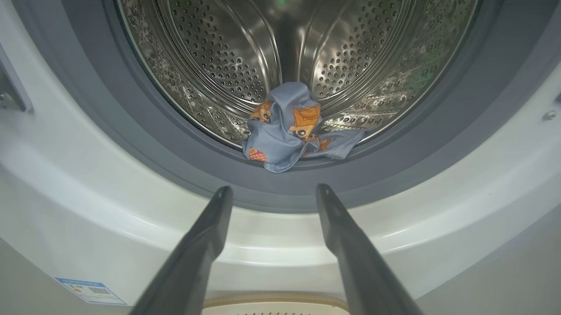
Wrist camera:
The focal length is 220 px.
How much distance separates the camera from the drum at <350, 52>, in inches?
17.9 inches
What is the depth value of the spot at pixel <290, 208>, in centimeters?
22.0 centimeters
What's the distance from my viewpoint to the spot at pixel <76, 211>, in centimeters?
18.3 centimeters
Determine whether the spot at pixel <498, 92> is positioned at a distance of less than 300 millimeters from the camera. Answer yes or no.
yes
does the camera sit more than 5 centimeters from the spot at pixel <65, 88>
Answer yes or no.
yes
